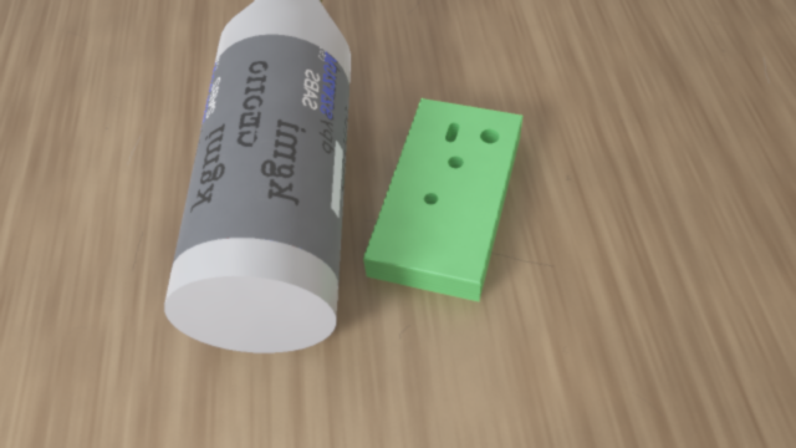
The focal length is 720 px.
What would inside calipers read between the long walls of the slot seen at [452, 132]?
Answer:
0.5 cm
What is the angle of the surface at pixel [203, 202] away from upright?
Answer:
59 deg
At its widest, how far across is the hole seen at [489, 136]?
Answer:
0.9 cm
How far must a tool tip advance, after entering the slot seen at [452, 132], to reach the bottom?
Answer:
0.9 cm
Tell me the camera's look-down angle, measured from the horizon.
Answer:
56 deg
